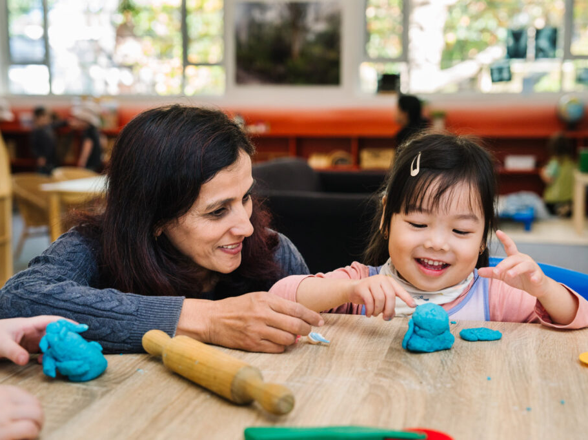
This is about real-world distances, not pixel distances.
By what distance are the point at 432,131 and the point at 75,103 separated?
8482 millimetres

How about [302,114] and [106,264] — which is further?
[302,114]

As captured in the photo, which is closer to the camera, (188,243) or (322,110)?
(188,243)

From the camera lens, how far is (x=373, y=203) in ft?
9.51

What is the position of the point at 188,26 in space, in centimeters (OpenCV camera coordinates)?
(-149, -274, 883)

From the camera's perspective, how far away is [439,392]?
0.82m

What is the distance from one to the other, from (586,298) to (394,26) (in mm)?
7419

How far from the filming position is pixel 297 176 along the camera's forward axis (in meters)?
4.40

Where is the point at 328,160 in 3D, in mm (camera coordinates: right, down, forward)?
(474, -806, 8430)

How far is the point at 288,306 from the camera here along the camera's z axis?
40.0 inches

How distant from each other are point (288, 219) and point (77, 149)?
269 inches

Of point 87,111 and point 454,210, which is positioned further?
point 87,111

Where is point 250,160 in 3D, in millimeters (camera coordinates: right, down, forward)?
(-95, -131, 1369)

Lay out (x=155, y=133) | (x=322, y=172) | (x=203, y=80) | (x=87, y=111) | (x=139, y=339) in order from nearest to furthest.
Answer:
1. (x=139, y=339)
2. (x=155, y=133)
3. (x=322, y=172)
4. (x=87, y=111)
5. (x=203, y=80)

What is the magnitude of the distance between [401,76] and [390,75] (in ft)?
1.26

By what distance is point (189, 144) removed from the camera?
124 centimetres

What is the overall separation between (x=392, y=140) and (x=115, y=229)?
7480 millimetres

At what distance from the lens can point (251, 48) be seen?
8629 millimetres

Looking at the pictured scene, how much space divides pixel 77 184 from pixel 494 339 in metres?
3.89

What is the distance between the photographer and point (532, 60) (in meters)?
7.98

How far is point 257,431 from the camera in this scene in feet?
2.22

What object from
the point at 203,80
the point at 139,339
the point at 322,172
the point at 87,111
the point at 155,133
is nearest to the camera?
the point at 139,339

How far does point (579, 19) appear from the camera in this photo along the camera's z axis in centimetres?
777
